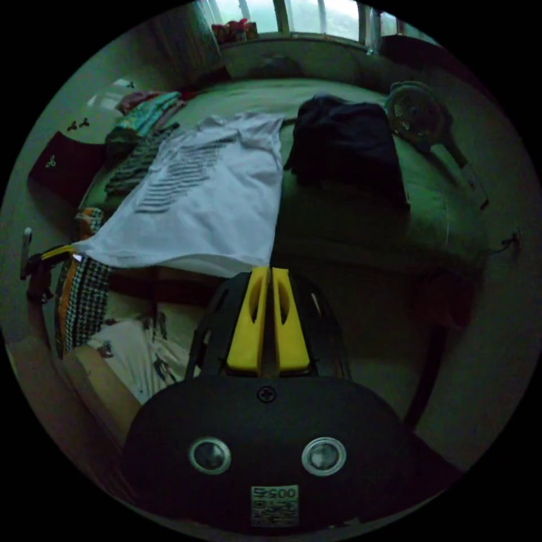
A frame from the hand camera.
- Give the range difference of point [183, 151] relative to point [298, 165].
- about 0.131m
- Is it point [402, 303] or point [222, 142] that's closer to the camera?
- point [222, 142]
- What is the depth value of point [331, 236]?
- about 0.380m
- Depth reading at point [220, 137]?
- about 0.388m
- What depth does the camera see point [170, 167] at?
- about 0.396m
